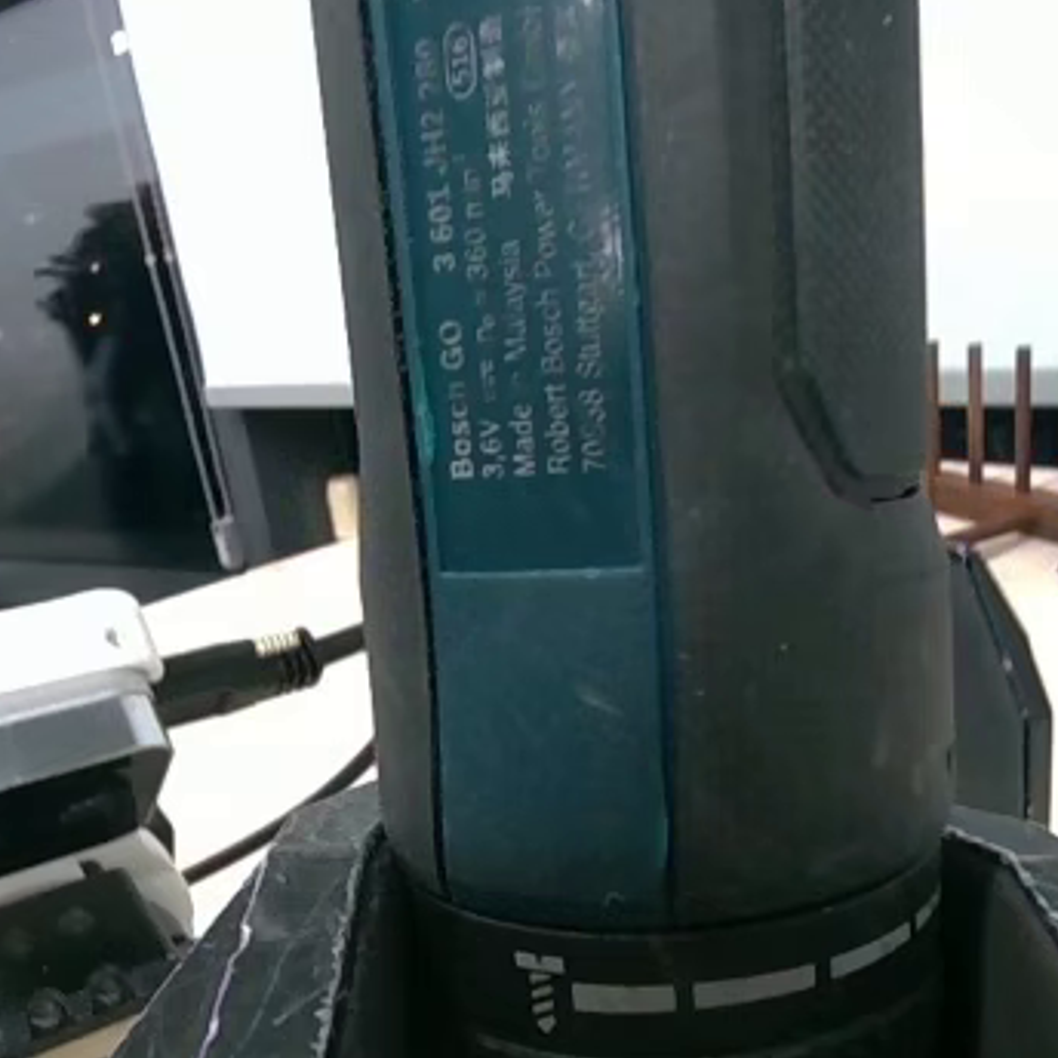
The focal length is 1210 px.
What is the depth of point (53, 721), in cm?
16.6
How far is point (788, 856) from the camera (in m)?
0.068
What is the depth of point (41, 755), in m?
0.165
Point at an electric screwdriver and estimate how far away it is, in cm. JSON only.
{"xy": [625, 179], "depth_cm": 6.2}
